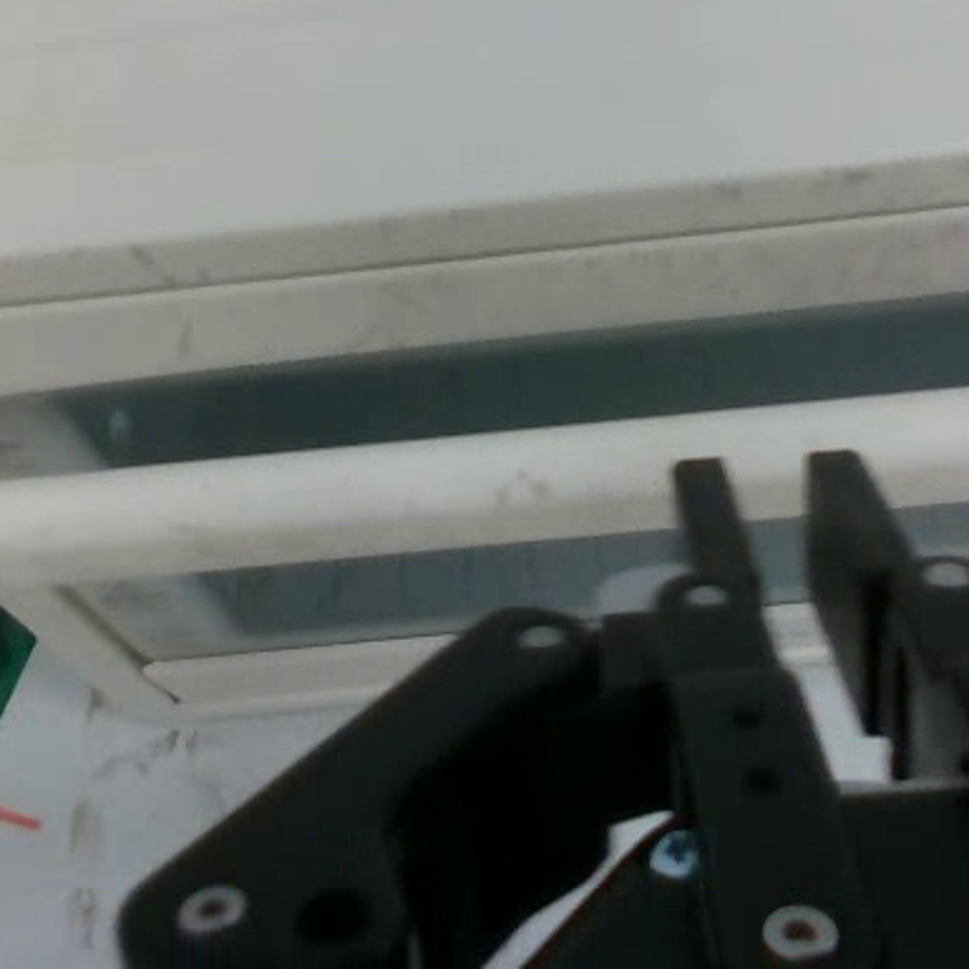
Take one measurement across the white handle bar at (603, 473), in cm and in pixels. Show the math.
Physical size: about 2.1 cm
Edges: (599, 424), (609, 534)
Apparent size = sqrt((609 - 599)^2 + (534 - 424)^2) = 110 px
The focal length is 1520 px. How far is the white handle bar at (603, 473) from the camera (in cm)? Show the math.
Depth = focal length * physical size / apparent size = 1520 * 2.1 / 110 = 29.0 cm
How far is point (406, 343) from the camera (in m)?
0.314
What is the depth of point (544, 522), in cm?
28.2
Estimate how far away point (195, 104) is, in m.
0.301
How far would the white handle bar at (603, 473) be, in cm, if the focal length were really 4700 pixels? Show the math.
Depth = focal length * physical size / apparent size = 4700 * 2.1 / 110 = 89.7 cm
